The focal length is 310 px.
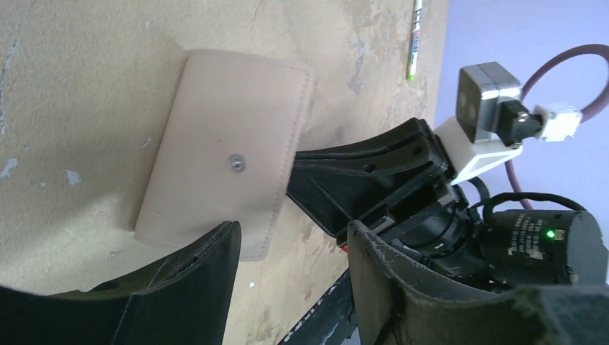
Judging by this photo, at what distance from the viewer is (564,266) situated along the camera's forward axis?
181 mm

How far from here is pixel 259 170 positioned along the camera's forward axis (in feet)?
0.522

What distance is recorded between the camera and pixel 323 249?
0.356 m

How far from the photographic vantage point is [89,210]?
0.484 feet

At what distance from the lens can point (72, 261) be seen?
14.6 centimetres

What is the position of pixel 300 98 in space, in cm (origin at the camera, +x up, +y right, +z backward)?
(4.0, -0.5, -16.0)

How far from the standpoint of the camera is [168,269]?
8.4 centimetres

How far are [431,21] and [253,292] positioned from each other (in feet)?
1.594

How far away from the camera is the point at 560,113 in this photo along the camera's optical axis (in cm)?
16.6

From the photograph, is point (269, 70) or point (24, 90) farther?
point (269, 70)

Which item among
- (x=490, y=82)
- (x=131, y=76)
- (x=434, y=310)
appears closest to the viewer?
(x=434, y=310)

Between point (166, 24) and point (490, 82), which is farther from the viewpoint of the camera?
point (490, 82)

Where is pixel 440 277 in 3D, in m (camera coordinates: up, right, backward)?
(-0.027, 0.035, -0.081)

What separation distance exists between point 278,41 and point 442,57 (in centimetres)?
47.9

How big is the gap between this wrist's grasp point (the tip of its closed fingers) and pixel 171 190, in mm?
68

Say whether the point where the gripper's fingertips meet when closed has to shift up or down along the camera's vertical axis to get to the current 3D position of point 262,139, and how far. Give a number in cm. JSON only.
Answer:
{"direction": "up", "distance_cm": 4.3}

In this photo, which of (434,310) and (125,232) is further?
(125,232)

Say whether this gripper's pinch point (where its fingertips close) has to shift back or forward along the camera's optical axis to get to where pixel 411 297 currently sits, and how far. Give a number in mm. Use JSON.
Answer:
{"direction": "back", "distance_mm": 87}

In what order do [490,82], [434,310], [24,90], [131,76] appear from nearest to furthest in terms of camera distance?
[434,310] < [24,90] < [131,76] < [490,82]

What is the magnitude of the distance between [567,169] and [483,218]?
465 mm

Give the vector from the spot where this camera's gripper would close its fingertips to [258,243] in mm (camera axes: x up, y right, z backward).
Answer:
(-10, -19, -12)

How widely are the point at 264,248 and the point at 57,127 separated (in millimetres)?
107

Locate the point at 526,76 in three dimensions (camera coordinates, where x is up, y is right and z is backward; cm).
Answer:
(17.6, 38.8, -54.4)

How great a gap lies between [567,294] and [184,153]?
0.529 ft

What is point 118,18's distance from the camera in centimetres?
14.1

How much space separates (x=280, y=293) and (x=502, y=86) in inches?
9.92

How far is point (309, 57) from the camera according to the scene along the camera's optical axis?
0.856 ft
